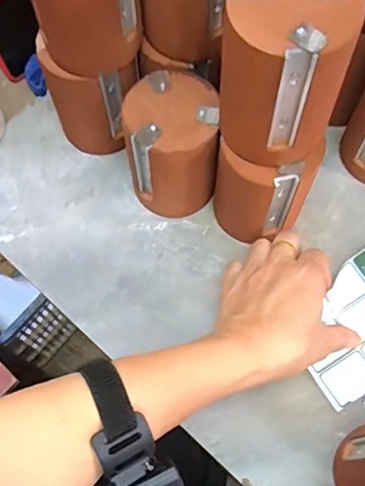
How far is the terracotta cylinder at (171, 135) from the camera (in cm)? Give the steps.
Edge pixels: (170, 71), (170, 217)
Actual size: about 12.7 cm
Size in the image = 217 - 71 = 146 px
Focal length: about 500 px
Distance = focal length * actual size / size in the image = 500 * 12.7 / 146 = 43.5 cm
